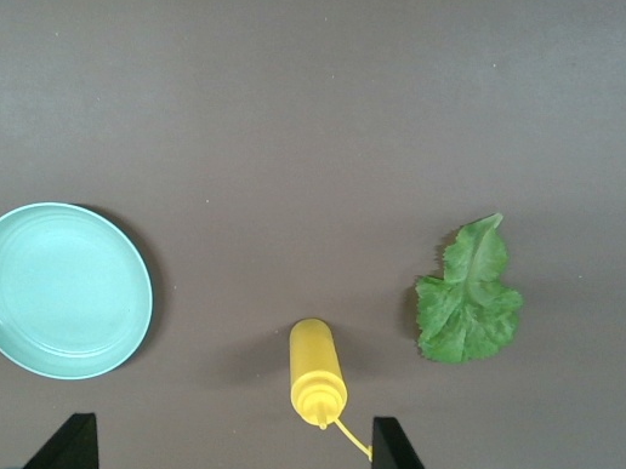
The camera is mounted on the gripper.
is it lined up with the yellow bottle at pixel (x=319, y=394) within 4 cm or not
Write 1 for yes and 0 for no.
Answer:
0
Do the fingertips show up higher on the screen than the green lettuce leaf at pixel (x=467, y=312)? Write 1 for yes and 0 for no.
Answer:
0
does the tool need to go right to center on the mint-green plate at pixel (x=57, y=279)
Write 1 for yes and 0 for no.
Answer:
0
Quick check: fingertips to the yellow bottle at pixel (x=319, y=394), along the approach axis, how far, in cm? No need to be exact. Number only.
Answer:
21
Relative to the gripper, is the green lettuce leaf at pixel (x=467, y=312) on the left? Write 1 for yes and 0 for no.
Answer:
0
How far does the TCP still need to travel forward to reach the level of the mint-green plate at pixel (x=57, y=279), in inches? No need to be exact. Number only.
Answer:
14
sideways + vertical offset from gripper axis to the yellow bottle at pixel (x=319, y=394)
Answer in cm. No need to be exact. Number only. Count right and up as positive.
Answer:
5, -8
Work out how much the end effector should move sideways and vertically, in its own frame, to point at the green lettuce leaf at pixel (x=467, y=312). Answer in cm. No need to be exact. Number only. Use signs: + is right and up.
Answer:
23, -4
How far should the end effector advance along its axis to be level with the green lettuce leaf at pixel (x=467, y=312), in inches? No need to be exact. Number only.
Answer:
13
